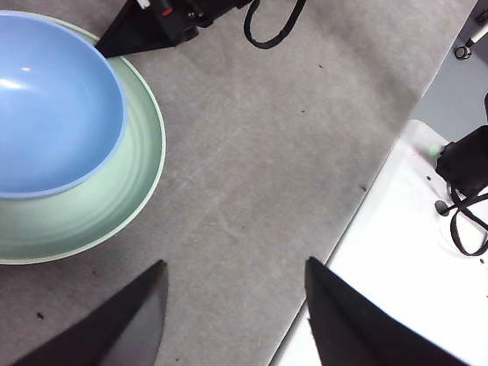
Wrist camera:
Question: If the centre marker had to be moved to sit on the bowl at column 39, row 107, should the marker go right or left?
Answer: left

Question: Would turning the camera right swing it away from or toward the bowl at column 39, row 107?
Answer: away from

